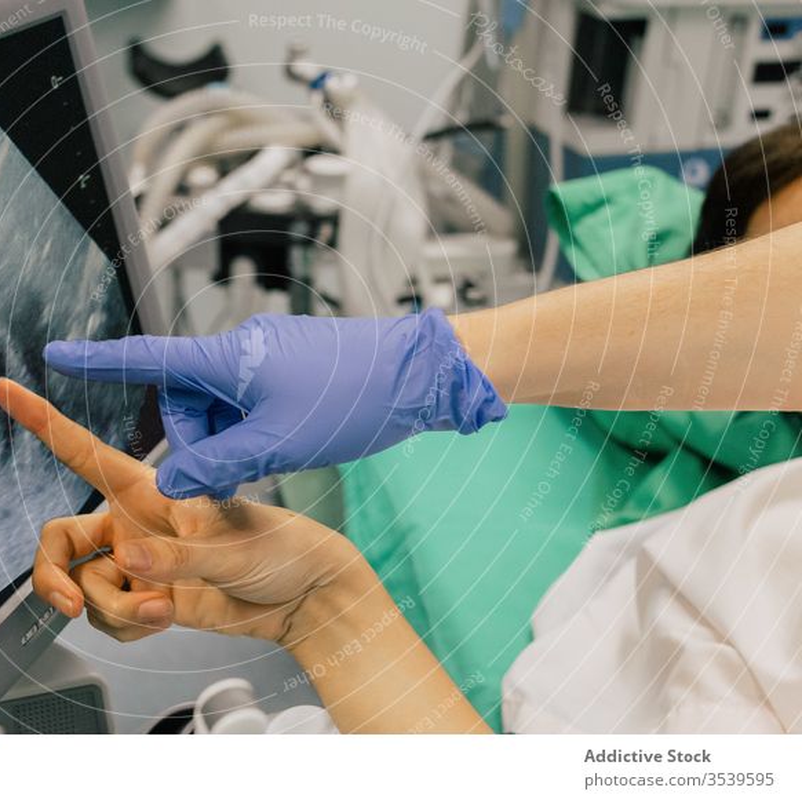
**how far away is the blue latex glove at (292, 393) from the camera in this shot**
approximately 59.3 cm

**Measure the straight-line distance from the blue latex glove at (292, 393) to the surface at (791, 584).**
approximately 31.4 cm

**How far does the surface at (39, 580) lie from the point of view of this shot?**
approximately 61.2 cm

**Say which is more distant from the camera: the surface at (357, 212) or the surface at (791, 584).**
the surface at (357, 212)

**The surface at (357, 212) to the surface at (554, 604), how far?**
approximately 29.2 cm

**What's the distance from my viewpoint to the surface at (554, 604)?**
approximately 82.2 cm

